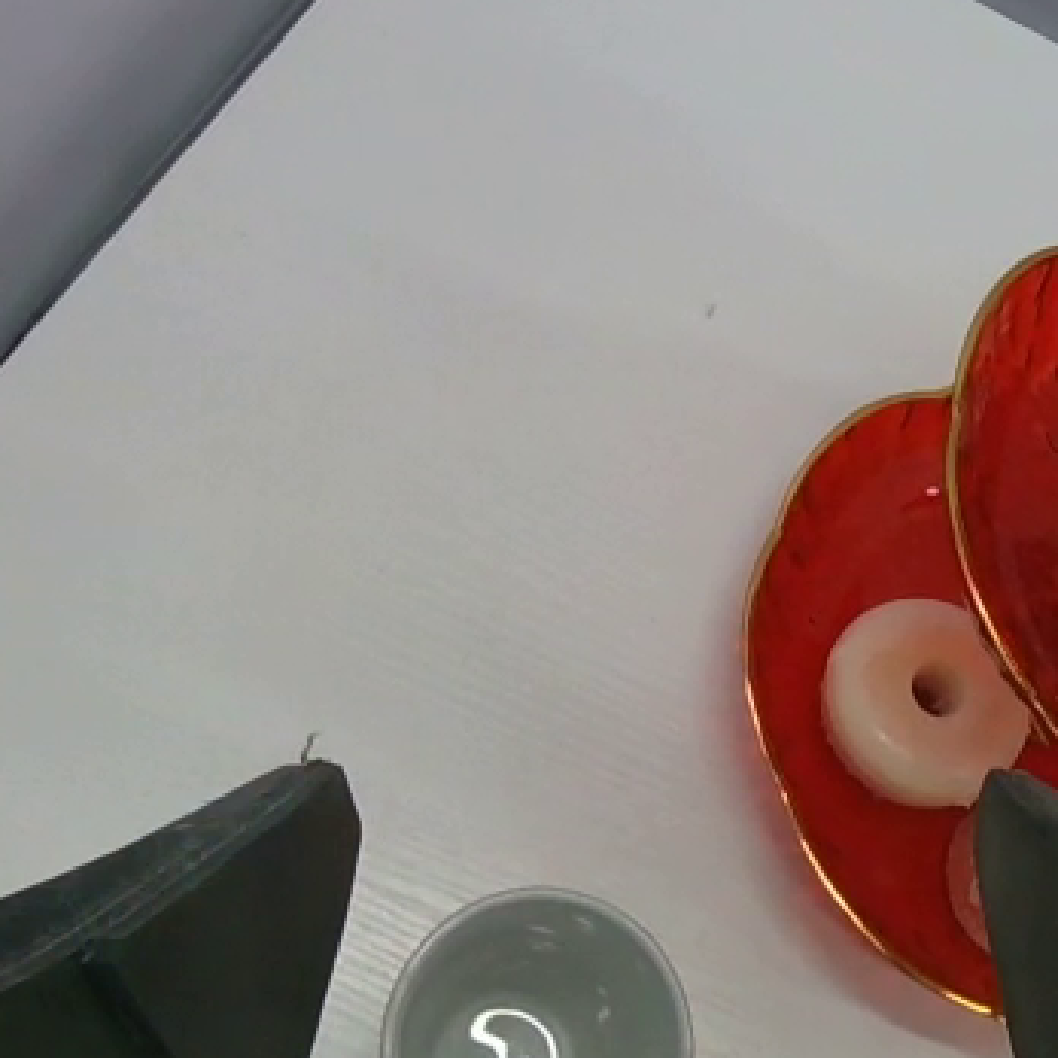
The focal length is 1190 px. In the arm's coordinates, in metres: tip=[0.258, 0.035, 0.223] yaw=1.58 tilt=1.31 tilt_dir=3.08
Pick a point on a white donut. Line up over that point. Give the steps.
White donut: pixel (919, 709)
Where the gripper would land: (526, 973)
Error right in the picture ≈ 0.120 m
Error up in the picture ≈ 0.091 m
Picture right, in the arm's axes = (cos(yaw), sin(yaw)) = (cos(1.58), sin(1.58)) = (-0.009, 1.000)
Picture up, in the arm's axes = (-sin(yaw), cos(yaw)) = (-1.000, -0.009)
Move = error right × picture right + error up × picture up = 0.120 × (-0.009, 1.000) + 0.091 × (-1.000, -0.009) = (-0.092, 0.119) m
New position = tip + move = (0.258, 0.035) + (-0.092, 0.119) = (0.166, 0.154) m
Length of the move = √((-0.092)² + 0.119²) = 0.150 m
Lined up before the move (within 0.02 m)? 0.150 ≥ 0.02, so no
